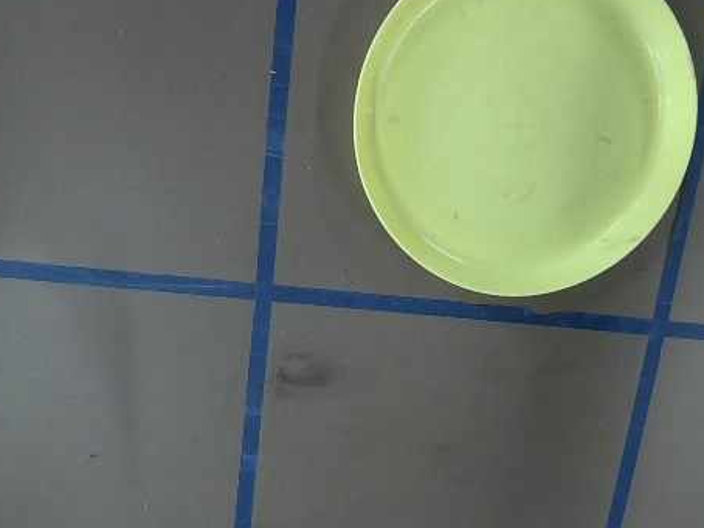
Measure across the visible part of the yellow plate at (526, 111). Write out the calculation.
Actual size ≈ 18.5 cm
Edge pixels: (354, 115), (697, 115)
Size in the image = 697 − 354 = 343 px
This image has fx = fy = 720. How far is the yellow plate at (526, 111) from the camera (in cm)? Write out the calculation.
Distance = focal length × actual size / size in the image = 720 × 18.5 / 343 = 38.8 cm
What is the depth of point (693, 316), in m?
0.43
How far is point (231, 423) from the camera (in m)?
0.43
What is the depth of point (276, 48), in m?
0.38
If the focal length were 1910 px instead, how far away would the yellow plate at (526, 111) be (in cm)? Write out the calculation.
Distance = focal length × actual size / size in the image = 1910 × 18.5 / 343 = 103.0 cm
